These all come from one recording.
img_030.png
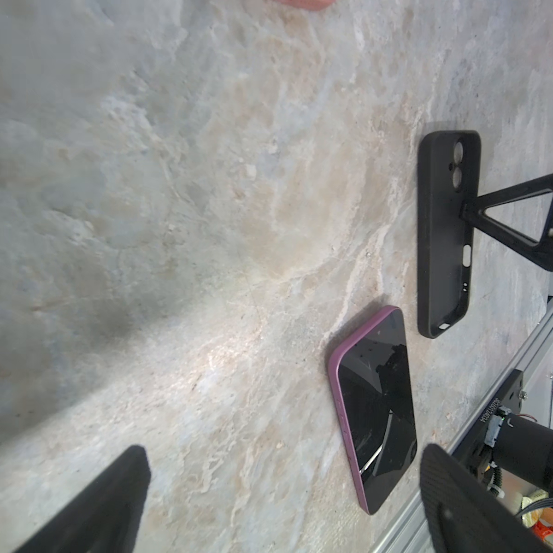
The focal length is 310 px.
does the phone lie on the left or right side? Right.
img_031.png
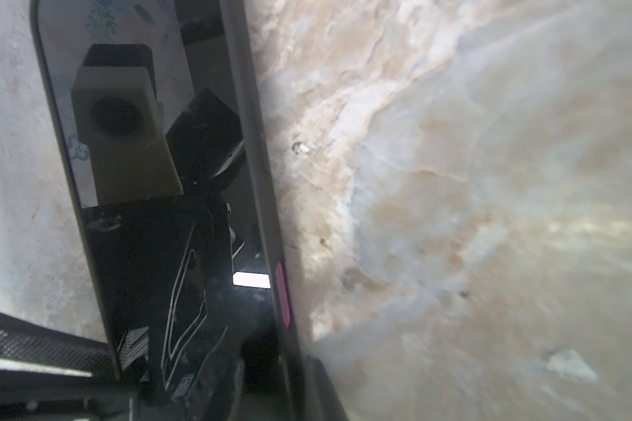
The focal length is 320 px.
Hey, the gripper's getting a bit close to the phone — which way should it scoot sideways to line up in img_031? Left.
